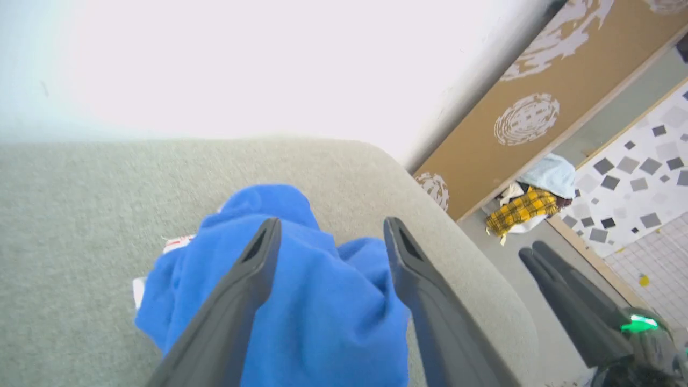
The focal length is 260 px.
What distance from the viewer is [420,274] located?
0.251 feet

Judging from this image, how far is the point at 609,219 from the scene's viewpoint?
155.7 centimetres

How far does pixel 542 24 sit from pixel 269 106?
868mm

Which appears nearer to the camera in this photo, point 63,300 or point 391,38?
point 63,300

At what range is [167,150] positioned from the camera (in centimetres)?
29.7

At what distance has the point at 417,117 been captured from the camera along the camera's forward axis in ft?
2.663

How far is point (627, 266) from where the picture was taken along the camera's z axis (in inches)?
58.27

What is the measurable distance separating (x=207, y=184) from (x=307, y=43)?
0.944ft

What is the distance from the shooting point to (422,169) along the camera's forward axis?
3.367ft

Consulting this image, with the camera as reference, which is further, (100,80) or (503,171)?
(503,171)

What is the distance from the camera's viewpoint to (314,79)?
494 mm

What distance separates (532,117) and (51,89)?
1.010 meters

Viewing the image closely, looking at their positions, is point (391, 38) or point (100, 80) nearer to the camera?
point (100, 80)

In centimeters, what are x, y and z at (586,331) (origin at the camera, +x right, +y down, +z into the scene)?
(15.7, 9.3, 16.1)

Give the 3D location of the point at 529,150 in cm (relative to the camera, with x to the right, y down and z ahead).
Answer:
(55.4, -10.6, 76.9)

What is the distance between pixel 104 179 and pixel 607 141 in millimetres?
2290

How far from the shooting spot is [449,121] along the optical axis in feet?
3.145

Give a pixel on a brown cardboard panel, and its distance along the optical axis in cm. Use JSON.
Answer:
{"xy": [543, 108], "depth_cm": 72.8}
